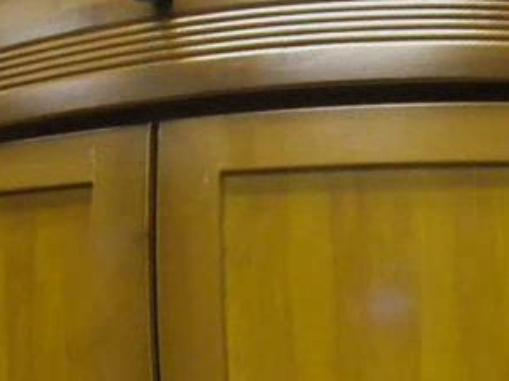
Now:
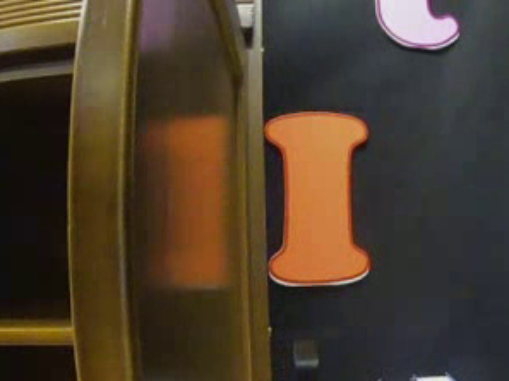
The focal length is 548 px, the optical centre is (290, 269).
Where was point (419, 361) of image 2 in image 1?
out of view
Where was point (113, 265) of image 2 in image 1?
moved
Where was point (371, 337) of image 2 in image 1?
out of view
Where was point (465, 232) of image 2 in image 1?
out of view
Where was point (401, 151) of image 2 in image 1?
out of view
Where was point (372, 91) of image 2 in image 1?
out of view
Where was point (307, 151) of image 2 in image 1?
out of view
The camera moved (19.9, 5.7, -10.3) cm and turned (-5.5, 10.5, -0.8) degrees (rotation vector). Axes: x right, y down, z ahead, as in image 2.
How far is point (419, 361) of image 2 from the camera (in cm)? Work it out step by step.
Match in image 1: out of view, so can't triangulate
Depth by eye ≈ 93.0 cm
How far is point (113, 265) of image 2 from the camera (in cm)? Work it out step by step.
Match in image 1: it moved, so can't triangulate
Depth by eye ≈ 12.5 cm
